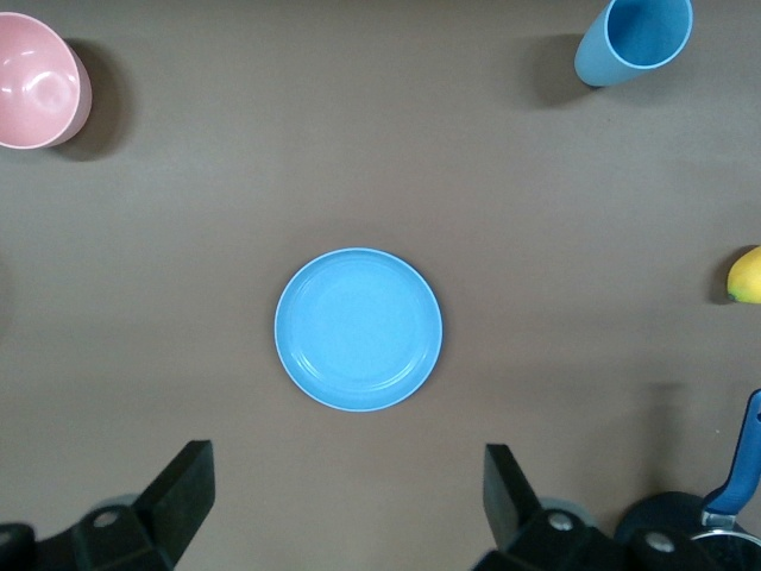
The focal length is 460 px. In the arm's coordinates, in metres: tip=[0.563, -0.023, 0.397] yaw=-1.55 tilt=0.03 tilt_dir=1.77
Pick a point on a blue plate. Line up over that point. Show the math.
Blue plate: pixel (358, 318)
Going straight down, the gripper lands at: (381, 296)
Offset right in the image ≈ -0.029 m
Offset up in the image ≈ -0.026 m
Image right, in the arm's axes = (cos(yaw), sin(yaw)) = (cos(-1.55), sin(-1.55)) = (0.021, -1.000)
Image up, in the arm's axes = (-sin(yaw), cos(yaw)) = (1.000, 0.021)
Move = offset right * image right + offset up * image up = -0.029 * (0.021, -1.000) + (-0.026) * (1.000, 0.021) = (-0.027, 0.028) m
Target = tip + move = (0.563, -0.023) + (-0.027, 0.028) = (0.536, 0.005) m
Distance to move = sqrt((-0.027)^2 + 0.028^2) = 0.039 m
Lined up to begin with (within 0.02 m)? 0.039 >= 0.02, so no
